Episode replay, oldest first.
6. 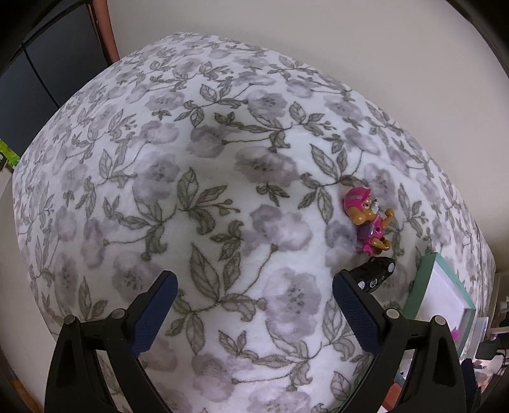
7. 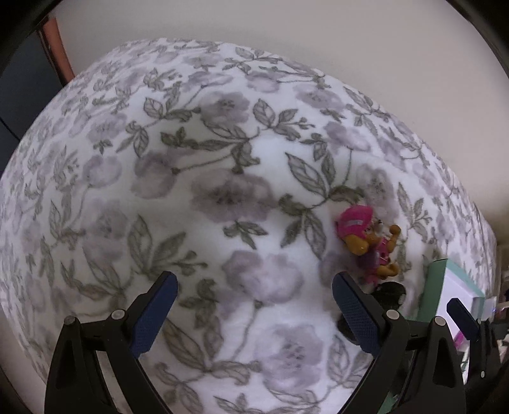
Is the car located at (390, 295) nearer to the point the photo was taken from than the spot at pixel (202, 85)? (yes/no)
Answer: yes
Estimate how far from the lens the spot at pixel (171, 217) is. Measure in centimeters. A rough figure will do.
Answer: 16 cm
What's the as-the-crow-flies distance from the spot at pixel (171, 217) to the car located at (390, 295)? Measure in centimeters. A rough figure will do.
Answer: 21 cm
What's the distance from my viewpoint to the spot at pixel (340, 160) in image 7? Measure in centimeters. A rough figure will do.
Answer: 20 cm
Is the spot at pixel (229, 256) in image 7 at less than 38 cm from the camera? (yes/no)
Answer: yes
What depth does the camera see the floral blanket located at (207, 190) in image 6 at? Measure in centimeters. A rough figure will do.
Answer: 21 cm
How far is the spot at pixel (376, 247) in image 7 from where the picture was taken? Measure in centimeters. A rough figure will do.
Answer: 15 cm
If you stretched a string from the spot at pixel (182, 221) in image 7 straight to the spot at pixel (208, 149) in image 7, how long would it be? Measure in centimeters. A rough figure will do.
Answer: 8 cm
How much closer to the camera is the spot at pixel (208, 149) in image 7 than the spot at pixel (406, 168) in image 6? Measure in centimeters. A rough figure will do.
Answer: 6 cm
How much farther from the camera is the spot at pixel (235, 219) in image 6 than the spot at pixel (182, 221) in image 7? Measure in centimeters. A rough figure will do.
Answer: 4 cm
